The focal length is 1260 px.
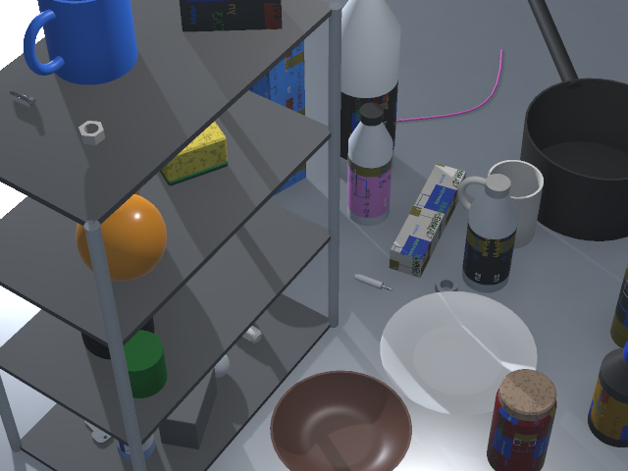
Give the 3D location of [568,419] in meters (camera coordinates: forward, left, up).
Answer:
(1.460, -0.297, -0.214)

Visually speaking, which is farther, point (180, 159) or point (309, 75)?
point (309, 75)

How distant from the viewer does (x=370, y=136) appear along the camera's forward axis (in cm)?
157.6

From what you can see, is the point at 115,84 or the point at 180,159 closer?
the point at 115,84

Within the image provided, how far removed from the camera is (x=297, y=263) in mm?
1409

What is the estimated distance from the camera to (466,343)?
5.029 ft

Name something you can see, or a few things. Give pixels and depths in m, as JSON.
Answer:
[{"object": "pot", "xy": [596, 146], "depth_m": 1.775}, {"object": "nut", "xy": [445, 283], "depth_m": 1.596}, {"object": "bottle", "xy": [369, 168], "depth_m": 1.600}, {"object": "box", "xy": [426, 221], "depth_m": 1.631}]

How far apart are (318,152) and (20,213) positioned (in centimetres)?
61.7

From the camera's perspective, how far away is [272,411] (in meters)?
1.471

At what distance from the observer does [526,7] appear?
2.007m

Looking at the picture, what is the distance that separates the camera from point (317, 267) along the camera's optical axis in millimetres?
1626

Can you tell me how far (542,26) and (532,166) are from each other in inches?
9.96

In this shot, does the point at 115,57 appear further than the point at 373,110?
No

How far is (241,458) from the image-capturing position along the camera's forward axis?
142.7 centimetres

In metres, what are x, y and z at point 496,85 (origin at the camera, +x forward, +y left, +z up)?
(1.869, -0.271, 0.223)

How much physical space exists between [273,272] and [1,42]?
0.783 metres

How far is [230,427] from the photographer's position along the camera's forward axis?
4.752 ft

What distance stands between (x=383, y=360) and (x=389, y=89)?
36.2cm
